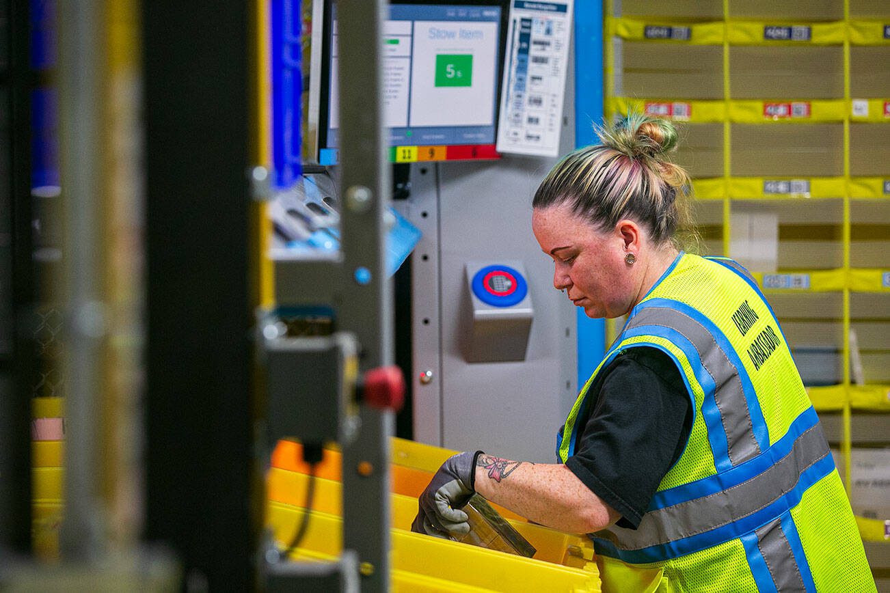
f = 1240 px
(1) What is the distance between the item in bin near 492,530 and the gray work glove near 448,498, measured point to point? (Unit: centimetres)
Solution: 10 centimeters
(2) Is the yellow plastic shelf near 407,510 more than 400 centimeters from where the picture was taken?
Solution: no
(3) Need depth of the item in bin near 492,530 from the camera. (Unit: centimetres)
Solution: 201 centimeters
(4) What's the camera-distance offset of the gray work glove near 448,498 beyond pixel 149,75? (Unit: centimetres)
Solution: 67 centimeters
(5) How far back from the lens is pixel 651,159? (Unit: centimetres)
Solution: 207 centimeters
